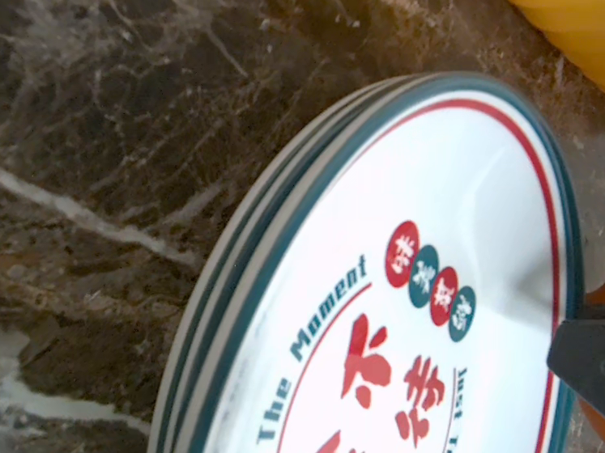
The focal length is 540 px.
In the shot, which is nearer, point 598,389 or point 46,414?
point 46,414

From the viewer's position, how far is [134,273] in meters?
0.133

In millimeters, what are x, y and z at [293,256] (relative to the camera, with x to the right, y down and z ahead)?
(-3, 6, 119)

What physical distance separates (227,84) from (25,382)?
0.087 metres

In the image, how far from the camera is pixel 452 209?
0.189m

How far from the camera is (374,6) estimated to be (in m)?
0.186

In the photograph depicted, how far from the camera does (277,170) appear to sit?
12.9 cm

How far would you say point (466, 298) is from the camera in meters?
0.212

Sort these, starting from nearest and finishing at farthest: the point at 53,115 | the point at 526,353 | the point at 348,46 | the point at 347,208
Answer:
the point at 53,115 → the point at 347,208 → the point at 348,46 → the point at 526,353

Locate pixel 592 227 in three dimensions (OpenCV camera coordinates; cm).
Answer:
(16.2, 0.0, 35.5)

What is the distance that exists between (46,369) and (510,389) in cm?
18.4

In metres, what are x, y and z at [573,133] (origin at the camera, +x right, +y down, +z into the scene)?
(0.136, -0.046, 0.317)

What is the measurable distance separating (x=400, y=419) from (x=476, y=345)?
0.150 feet

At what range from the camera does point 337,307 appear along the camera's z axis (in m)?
0.157

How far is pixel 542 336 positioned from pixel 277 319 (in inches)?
5.87

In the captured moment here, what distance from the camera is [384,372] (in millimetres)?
185

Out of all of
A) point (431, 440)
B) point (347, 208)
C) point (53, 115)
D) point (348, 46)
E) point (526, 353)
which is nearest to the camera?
point (53, 115)

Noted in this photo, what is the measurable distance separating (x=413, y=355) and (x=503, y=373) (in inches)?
2.17

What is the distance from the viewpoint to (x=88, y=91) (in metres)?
0.117

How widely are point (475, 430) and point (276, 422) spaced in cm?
11.7

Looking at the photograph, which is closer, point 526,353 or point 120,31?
point 120,31

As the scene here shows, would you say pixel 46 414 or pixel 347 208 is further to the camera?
pixel 347 208

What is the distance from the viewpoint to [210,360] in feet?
0.356
